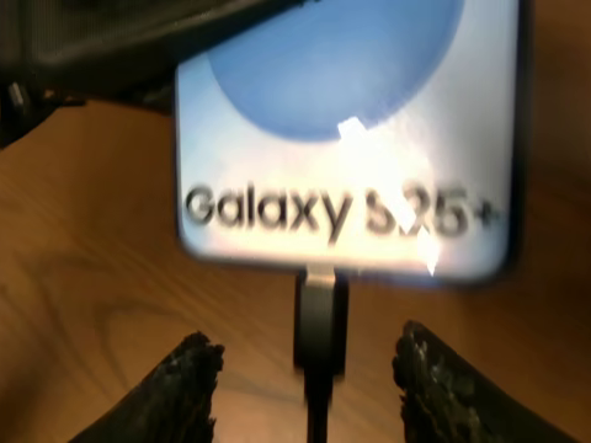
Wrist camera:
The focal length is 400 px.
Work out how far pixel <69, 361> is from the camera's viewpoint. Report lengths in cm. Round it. ~33 centimetres
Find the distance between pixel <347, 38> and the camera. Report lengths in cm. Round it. ~8 centimetres
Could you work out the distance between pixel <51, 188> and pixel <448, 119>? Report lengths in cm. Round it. ~43 centimetres
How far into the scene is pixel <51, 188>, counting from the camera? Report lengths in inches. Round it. ~16 inches
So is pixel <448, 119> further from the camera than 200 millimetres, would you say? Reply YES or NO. NO
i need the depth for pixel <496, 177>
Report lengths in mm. ~72 millimetres
